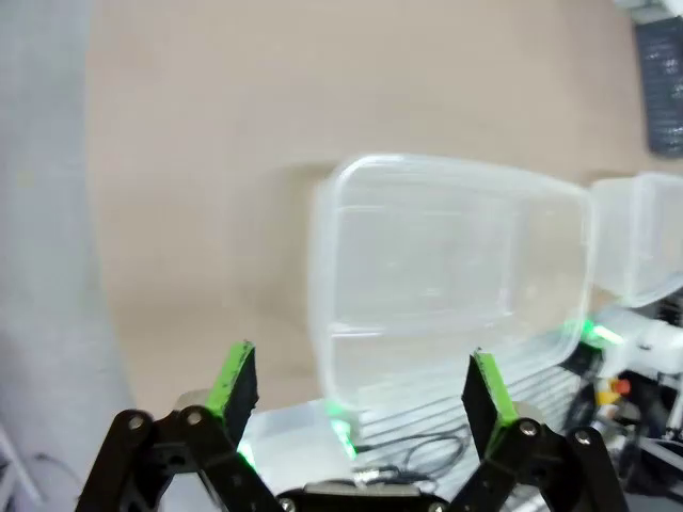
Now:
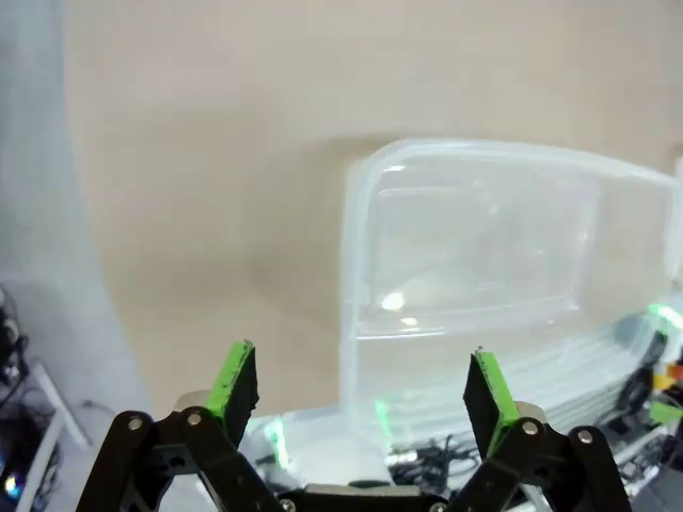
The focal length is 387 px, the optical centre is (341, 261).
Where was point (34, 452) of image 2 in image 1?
out of view
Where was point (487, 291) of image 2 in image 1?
[430, 296]
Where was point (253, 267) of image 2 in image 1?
[236, 273]
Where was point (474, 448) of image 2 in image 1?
[433, 467]
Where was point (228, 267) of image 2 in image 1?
[216, 272]
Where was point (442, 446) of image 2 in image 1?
[402, 465]
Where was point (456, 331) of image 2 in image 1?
[407, 332]
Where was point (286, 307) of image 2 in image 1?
[263, 310]
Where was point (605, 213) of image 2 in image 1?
[527, 229]
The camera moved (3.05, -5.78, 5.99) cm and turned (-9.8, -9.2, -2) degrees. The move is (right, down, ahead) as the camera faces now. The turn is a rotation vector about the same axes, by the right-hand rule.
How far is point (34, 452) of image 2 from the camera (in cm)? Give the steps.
Same point in image 1: out of view, so can't triangulate
Depth by eye: about 106.3 cm
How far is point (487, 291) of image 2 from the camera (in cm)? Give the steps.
Same point in image 1: (430, 296)
Lens distortion: too large to triangulate
Depth by eye: about 36.3 cm
